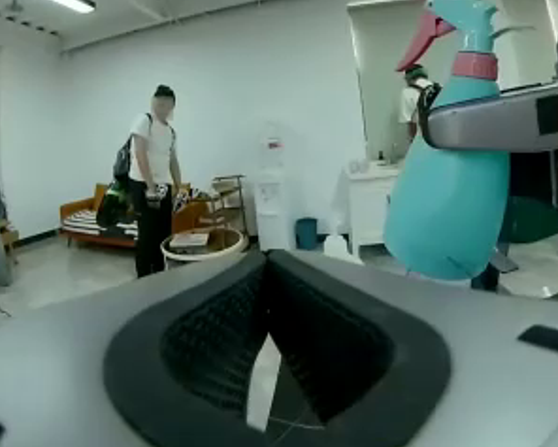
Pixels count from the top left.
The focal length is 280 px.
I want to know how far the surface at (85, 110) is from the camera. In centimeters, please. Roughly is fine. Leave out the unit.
318
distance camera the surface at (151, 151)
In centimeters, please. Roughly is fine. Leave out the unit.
191
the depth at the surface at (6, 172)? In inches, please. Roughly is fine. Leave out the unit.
103
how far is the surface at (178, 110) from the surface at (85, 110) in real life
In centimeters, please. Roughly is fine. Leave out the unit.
150
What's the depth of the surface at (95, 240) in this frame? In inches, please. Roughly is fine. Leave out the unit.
115
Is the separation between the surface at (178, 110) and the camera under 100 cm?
Nope.
